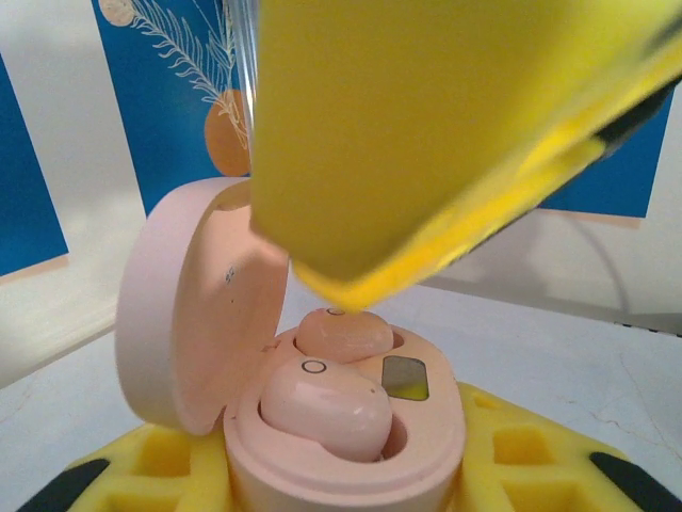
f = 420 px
The range from the camera to the spot at pixel 620,351 is 500 mm.
In this photo, of the spot at pixel 421,418 and the spot at pixel 564,309, the more distant one is the spot at pixel 564,309.
The distance between the lens and the open charging case @ 426,453 is 67 mm.
The distance between the lens and the spot at pixel 336,332 is 94 mm.
